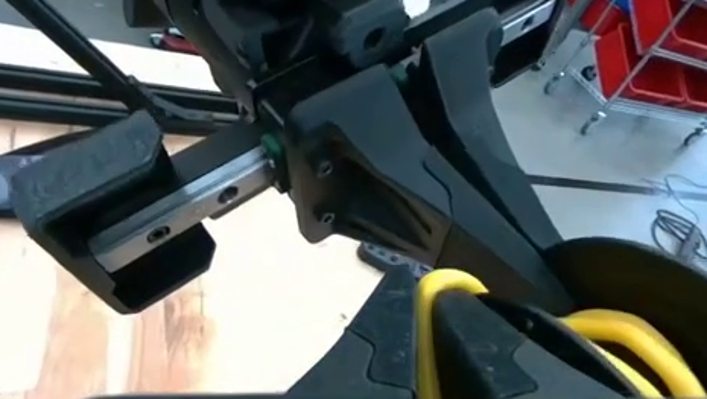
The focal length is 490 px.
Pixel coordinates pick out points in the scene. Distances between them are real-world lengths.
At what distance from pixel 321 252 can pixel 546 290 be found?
0.45 meters

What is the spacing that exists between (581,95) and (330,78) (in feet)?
11.24

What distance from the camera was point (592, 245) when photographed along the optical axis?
0.382 ft

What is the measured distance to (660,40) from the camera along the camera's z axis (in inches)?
102.07

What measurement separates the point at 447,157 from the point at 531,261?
37mm

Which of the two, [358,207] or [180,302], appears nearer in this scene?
[358,207]

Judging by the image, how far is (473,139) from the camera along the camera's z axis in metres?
0.14

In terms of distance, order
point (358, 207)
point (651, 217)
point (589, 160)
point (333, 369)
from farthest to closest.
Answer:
point (589, 160), point (651, 217), point (358, 207), point (333, 369)

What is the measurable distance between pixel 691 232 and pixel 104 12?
299.7 centimetres

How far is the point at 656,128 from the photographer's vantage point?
3396 millimetres

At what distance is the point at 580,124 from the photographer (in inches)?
118.60

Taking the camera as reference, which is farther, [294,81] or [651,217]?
[651,217]

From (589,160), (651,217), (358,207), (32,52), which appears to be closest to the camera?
(358,207)

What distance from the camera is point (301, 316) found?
1.606ft

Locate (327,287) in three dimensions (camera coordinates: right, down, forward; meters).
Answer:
(-0.027, 0.093, 0.526)

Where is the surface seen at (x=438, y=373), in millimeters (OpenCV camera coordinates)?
(15, 30, 85)

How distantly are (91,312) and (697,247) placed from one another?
2818 mm

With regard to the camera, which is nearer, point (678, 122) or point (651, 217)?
point (651, 217)

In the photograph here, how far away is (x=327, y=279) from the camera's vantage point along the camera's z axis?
53.3 centimetres

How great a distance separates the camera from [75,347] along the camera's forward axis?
1.308 ft

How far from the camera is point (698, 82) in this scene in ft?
9.84

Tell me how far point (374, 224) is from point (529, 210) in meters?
0.05

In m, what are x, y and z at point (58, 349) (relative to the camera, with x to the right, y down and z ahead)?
(-0.232, 0.118, 0.394)
